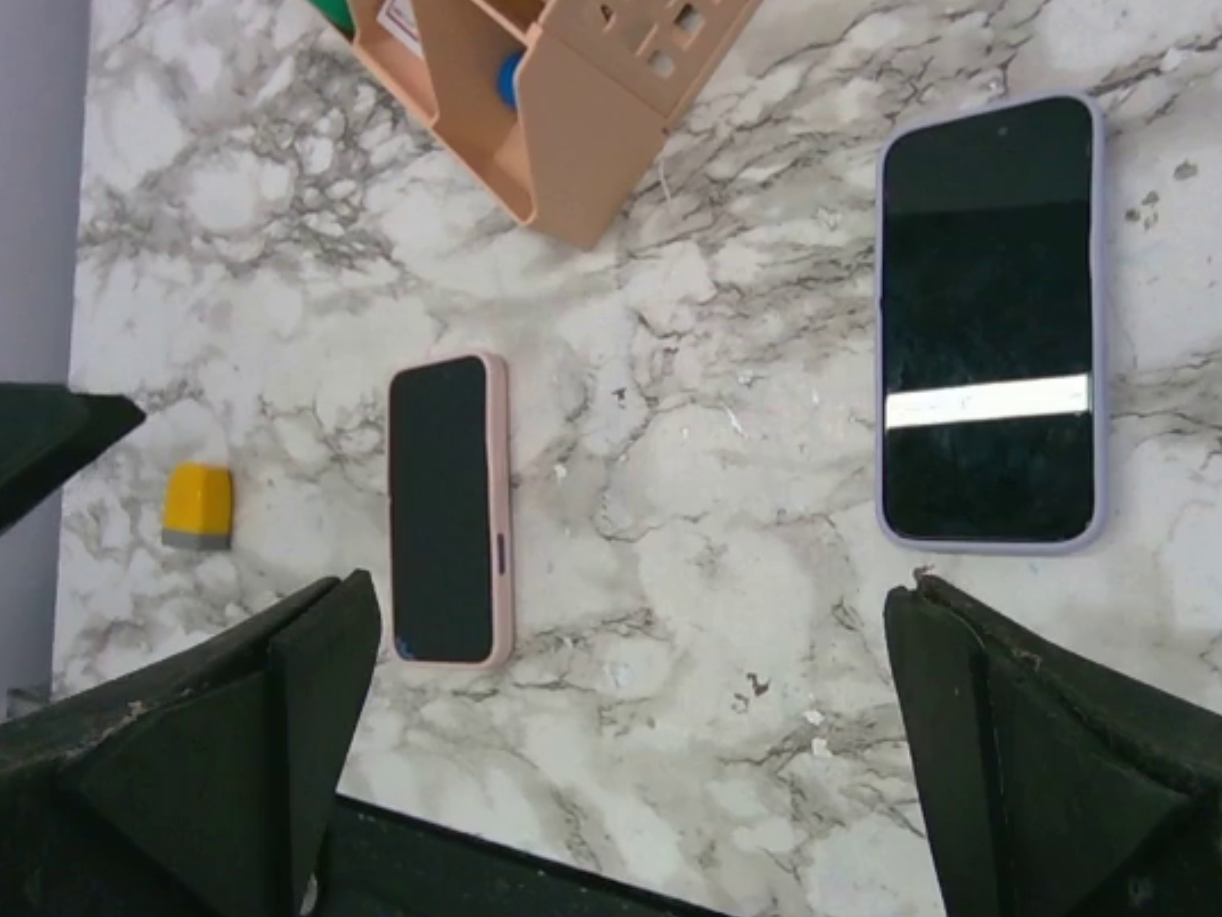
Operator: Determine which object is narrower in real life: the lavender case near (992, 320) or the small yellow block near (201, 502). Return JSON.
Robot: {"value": "small yellow block"}
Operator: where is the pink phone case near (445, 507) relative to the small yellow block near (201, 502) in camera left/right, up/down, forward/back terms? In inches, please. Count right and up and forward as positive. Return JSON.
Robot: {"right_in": 6.8, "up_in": 0.0, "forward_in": -3.9}
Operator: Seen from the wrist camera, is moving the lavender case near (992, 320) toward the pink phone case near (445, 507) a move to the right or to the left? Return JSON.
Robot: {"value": "left"}
